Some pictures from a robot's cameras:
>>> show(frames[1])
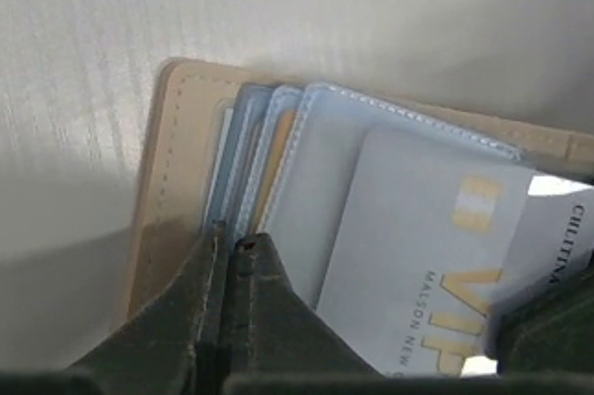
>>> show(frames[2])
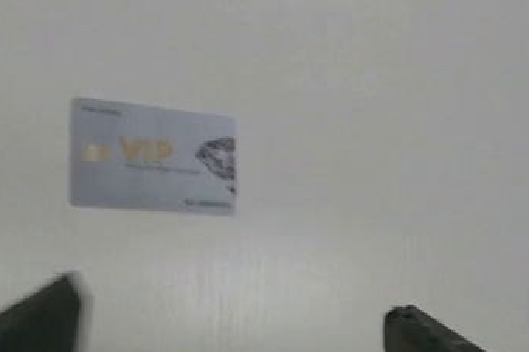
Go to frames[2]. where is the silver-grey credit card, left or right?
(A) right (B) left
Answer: B
